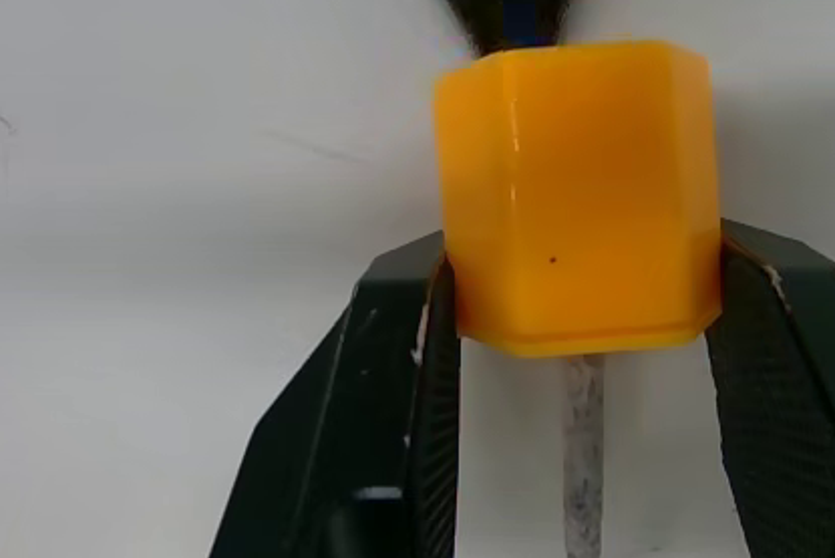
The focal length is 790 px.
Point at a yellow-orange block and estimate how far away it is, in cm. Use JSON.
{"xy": [576, 152], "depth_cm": 7.9}
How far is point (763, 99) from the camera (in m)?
0.110
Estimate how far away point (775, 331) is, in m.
0.073
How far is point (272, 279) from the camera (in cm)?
11.1
